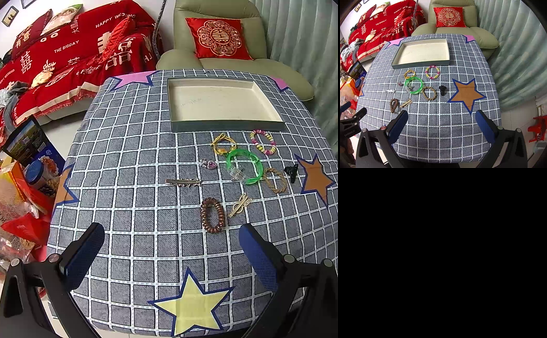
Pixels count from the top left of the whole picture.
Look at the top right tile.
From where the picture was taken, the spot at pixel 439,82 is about 31.8 cm away.
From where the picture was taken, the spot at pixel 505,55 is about 58.4 cm away.
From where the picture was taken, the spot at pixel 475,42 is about 45.7 cm away.
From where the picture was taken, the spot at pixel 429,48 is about 41.8 cm away.
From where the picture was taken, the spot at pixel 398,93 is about 30.0 cm away.
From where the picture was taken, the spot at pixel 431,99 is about 28.6 cm away.
